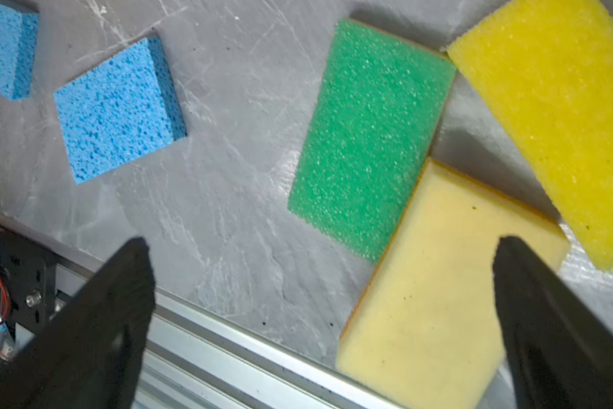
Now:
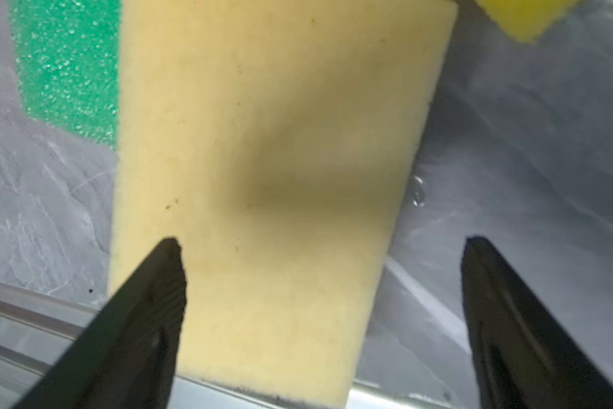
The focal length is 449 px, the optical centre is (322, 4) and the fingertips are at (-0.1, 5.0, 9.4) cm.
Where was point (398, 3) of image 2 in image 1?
[545, 236]
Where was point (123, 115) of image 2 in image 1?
[397, 247]
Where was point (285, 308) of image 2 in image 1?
[446, 366]
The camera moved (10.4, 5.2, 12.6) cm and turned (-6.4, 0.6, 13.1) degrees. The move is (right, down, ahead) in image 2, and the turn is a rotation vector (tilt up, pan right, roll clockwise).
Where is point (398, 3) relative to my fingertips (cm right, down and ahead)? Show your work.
Same point in image 1: (545, 236)
Lens distortion: small
Corrected for the turn = (545, 236) rotated by (6.4, -0.6, -13.1) degrees = (569, 123)
Disparity in x = 569 − 398 = 171 px
Pixels from centre = 569 − 322 = 247 px
Depth = (focal length × move right − pixels from centre × move ahead) ÷ disparity = (449 × 10.4 − 247 × 12.6) ÷ 171 = (4669.6 − 3112.2) ÷ 171 = 1557.4 ÷ 171 = 9.1 cm
Right of the camera = (x − centre x) × depth ÷ focal length = (398 − 322) × 9.1 ÷ 449 = 1.5 cm
Down from the camera = (y − centre y) × depth ÷ focal length = (3 − 4) × 9.1 ÷ 449 = 0.0 cm
Offset = (right, down, depth) − fingertips = (1.5, 0.0, 9.1) − (-0.1, 5.0, 9.4) = (1.6, -5.0, -0.3) cm
Between the fingers? no
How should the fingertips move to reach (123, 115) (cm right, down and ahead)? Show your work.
Same point in image 1: (397, 247)
Lens distortion: small
Corrected for the turn = (397, 247) rotated by (6.4, -0.6, -13.1) degrees = (434, 164)
Disparity in x = 434 − 123 = 311 px
Pixels from centre = 434 − 322 = 112 px
Depth = (focal length × move right − pixels from centre × move ahead) ÷ disparity = (449 × 10.4 − 112 × 12.6) ÷ 311 = (4669.6 − 1411.2) ÷ 311 = 3258.4 ÷ 311 = 10.5 cm
Right of the camera ≈ -4.6 cm
Down from the camera ≈ 2.4 cm
Offset = (right, down, depth) − fingertips = (-4.6, 2.4, 10.5) − (-0.1, 5.0, 9.4) = (-4.5, -2.6, 1.1) cm
Between the fingers? no
